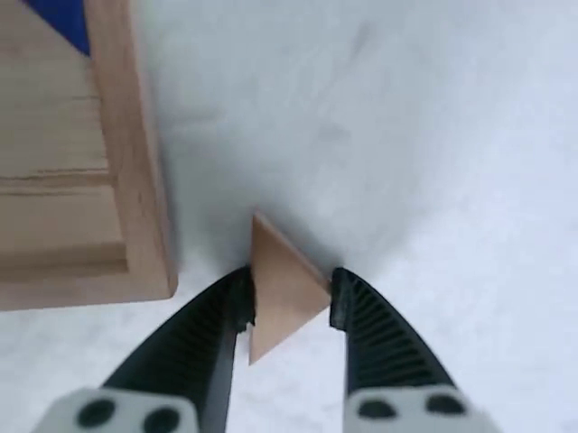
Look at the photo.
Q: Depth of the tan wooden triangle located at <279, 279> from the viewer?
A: 12 cm
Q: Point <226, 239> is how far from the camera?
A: 12 cm
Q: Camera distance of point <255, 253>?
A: 12 cm
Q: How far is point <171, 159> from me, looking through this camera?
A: 11 cm
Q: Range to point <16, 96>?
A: 10 cm
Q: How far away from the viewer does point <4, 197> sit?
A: 11 cm
